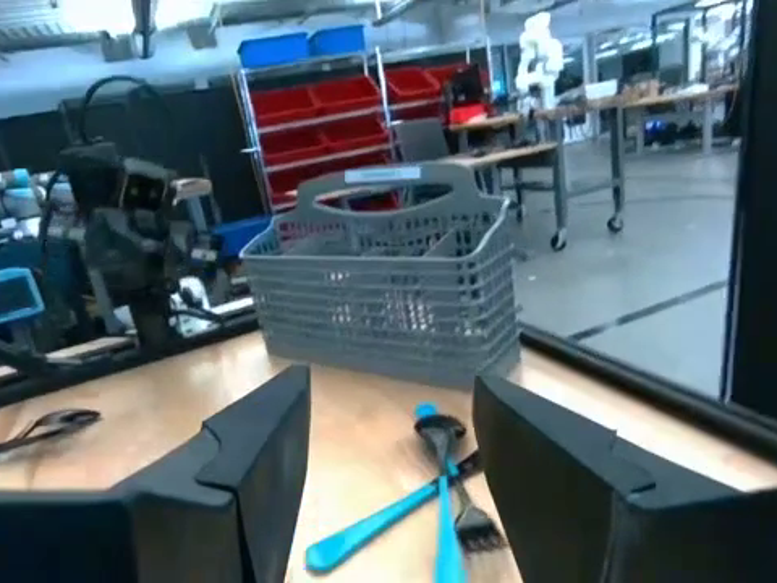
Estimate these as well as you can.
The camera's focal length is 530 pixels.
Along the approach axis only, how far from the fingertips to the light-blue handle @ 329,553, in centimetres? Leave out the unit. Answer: 15.4
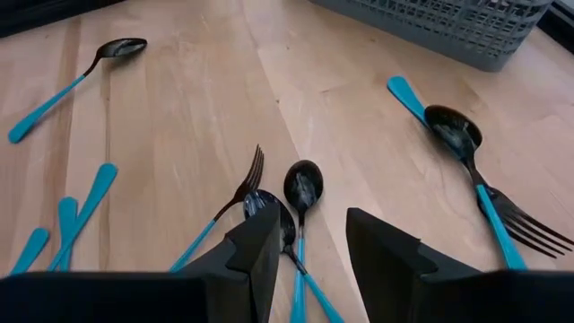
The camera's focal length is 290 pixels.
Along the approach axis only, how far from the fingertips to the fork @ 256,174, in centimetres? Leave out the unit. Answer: 15.4
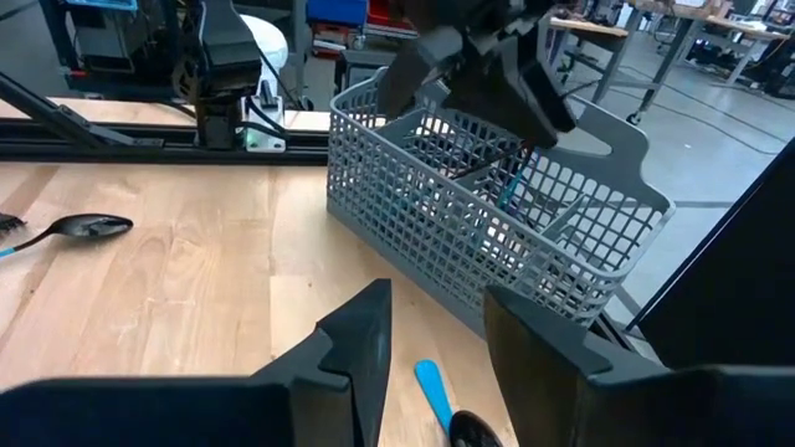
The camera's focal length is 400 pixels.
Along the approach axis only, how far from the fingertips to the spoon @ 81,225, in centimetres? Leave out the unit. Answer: 25.8
